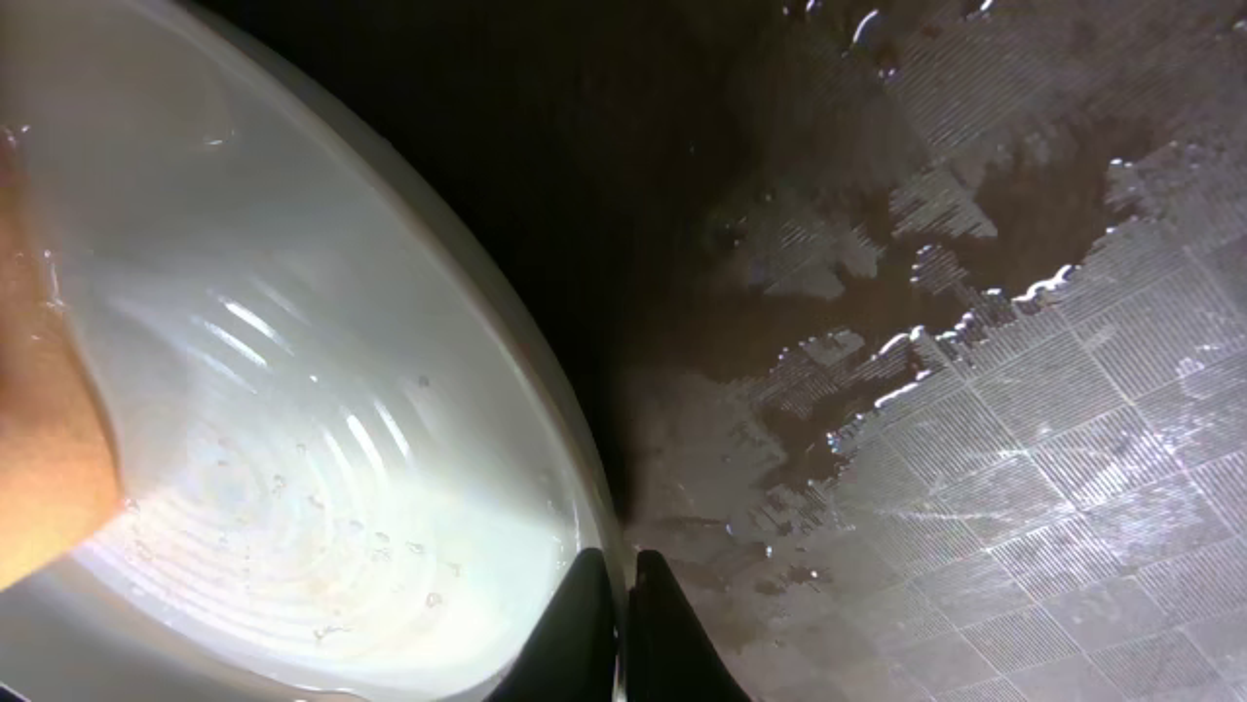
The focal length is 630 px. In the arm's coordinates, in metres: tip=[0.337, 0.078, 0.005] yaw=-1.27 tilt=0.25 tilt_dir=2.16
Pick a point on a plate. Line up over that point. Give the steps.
Plate: at (295, 429)
Going straight down, the gripper lands at: (634, 523)
Offset right in the picture ≈ -0.064 m
Offset up in the picture ≈ 0.008 m
Picture right, in the arm's axes = (cos(yaw), sin(yaw)) = (cos(-1.27), sin(-1.27)) = (0.296, -0.955)
Picture up, in the arm's axes = (-sin(yaw), cos(yaw)) = (0.955, 0.296)
Move = offset right × picture right + offset up × picture up = -0.064 × (0.296, -0.955) + 0.008 × (0.955, 0.296) = (-0.011, 0.063) m
Target = tip + move = (0.337, 0.078) + (-0.011, 0.063) = (0.326, 0.141) m
Length of the move = √((-0.011)² + 0.063²) = 0.064 m
Already lined up (within 0.02 m)? 0.064 ≥ 0.02, so no
